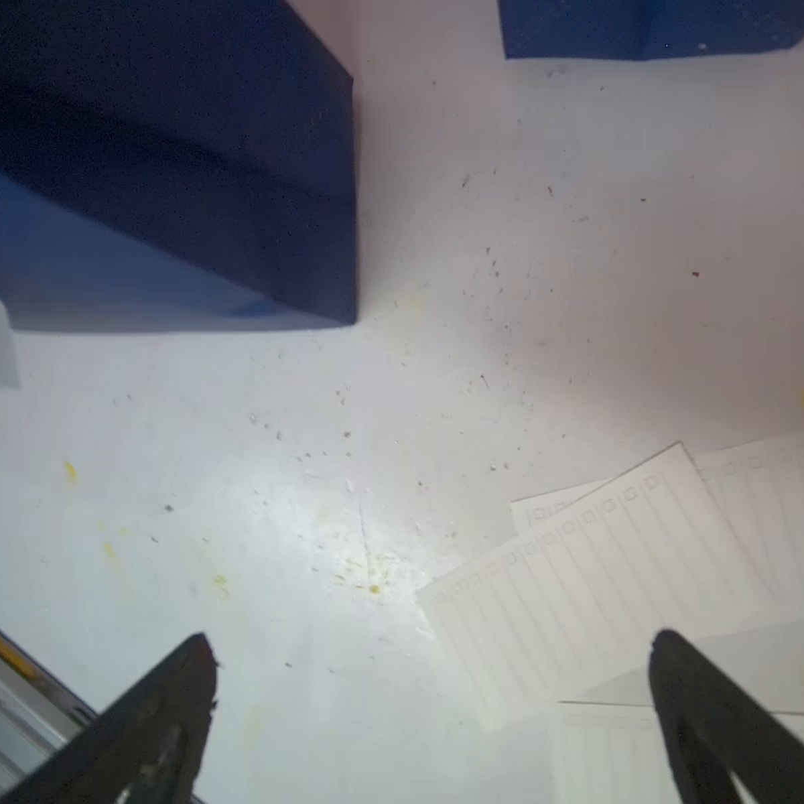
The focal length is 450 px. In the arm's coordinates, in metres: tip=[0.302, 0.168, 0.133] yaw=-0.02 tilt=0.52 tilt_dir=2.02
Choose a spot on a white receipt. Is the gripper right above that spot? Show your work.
White receipt: pixel (549, 615)
Going straight down, the gripper lands at: (505, 515)
Gap right in the picture ~ 0.021 m
Gap up in the picture ~ -0.043 m
Picture right, in the arm's axes = (cos(yaw), sin(yaw)) = (cos(-0.02), sin(-0.02)) = (1.000, -0.020)
Picture up, in the arm's axes = (-sin(yaw), cos(yaw)) = (0.020, 1.000)
Move = gap right * picture right + gap up * picture up = 0.021 * (1.000, -0.020) + (-0.043) * (0.020, 1.000) = (0.020, -0.043) m
Goal = tip + move = (0.302, 0.168) + (0.020, -0.043) = (0.322, 0.125) m
Distance to move = sqrt(0.020**2 + (-0.043)**2) = 0.047 m
Lined up (within 0.02 m)? 0.047 >= 0.02, so no
